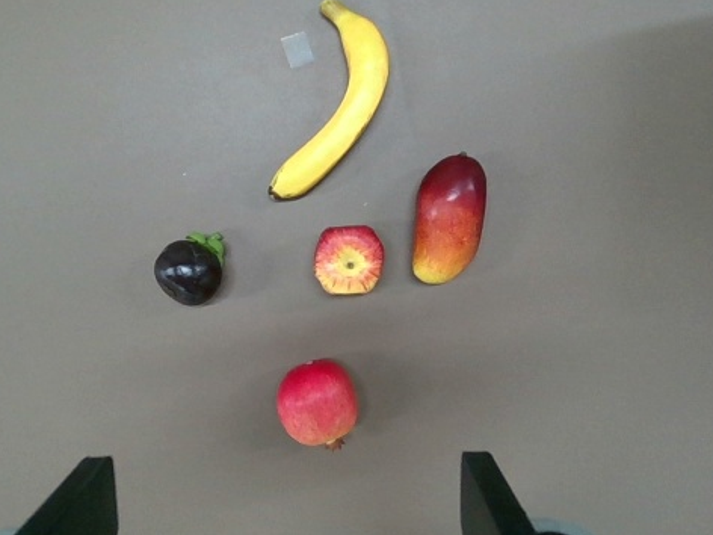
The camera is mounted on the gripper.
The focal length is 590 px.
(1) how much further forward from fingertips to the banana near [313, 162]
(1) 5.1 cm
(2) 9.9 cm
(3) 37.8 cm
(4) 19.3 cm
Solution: (3) 37.8 cm
